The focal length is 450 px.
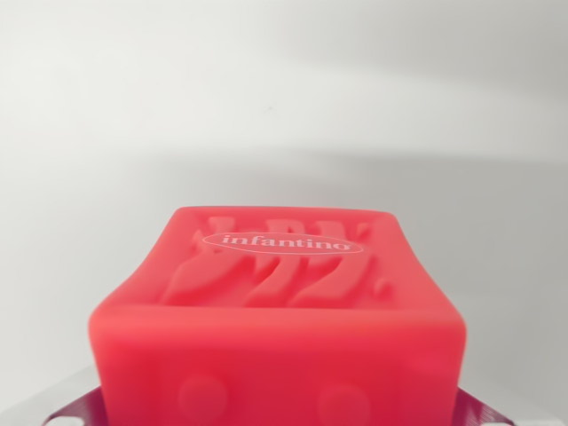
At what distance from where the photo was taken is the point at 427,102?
0.17 m

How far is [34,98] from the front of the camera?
0.17m

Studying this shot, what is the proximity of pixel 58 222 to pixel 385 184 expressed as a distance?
0.13 meters

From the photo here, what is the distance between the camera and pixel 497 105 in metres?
0.17

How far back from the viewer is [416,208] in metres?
0.18

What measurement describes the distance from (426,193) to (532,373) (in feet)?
0.33

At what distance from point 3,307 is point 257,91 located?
0.14m

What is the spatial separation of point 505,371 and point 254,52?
0.18 metres

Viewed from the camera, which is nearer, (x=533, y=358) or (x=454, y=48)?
(x=454, y=48)

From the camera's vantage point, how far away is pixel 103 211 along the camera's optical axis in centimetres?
18.4

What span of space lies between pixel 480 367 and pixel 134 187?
0.17m

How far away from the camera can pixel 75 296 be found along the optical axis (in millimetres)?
195

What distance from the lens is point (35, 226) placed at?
0.19 metres

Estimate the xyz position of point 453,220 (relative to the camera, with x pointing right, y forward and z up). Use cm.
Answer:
(6.6, 18.5, -0.3)

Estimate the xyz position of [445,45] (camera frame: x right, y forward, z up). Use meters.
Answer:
(0.056, 0.166, 0.062)

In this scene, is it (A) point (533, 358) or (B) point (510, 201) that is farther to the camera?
(A) point (533, 358)

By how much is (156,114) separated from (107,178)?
0.108ft

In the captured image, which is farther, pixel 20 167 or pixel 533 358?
pixel 533 358

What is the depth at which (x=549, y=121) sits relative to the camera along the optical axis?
0.17m

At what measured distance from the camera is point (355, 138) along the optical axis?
17.5cm

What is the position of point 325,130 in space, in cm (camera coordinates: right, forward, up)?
(1.3, 17.5, 3.3)
